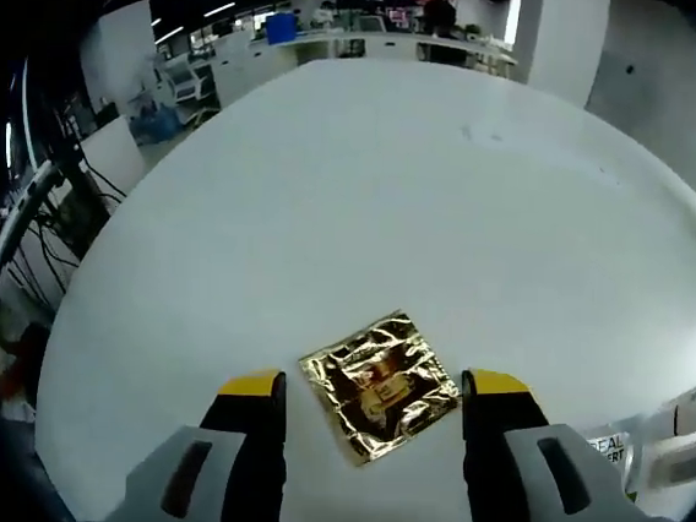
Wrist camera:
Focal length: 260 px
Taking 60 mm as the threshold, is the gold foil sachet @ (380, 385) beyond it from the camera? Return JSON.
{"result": true}
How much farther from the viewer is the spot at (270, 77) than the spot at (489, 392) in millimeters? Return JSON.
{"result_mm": 1794}
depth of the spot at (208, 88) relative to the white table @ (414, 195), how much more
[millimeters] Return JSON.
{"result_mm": 1936}
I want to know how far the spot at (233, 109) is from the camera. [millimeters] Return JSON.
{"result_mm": 408}
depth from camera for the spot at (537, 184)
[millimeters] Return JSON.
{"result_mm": 213}
